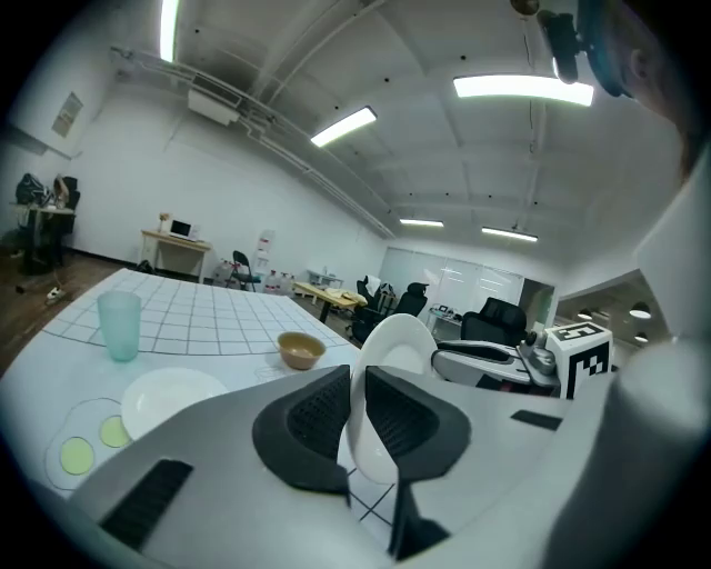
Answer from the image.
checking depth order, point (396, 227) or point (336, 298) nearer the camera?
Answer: point (336, 298)
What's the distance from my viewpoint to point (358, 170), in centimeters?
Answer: 399
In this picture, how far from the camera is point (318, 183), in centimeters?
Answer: 353
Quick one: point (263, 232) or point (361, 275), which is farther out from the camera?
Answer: point (361, 275)
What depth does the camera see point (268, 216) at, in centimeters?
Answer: 311
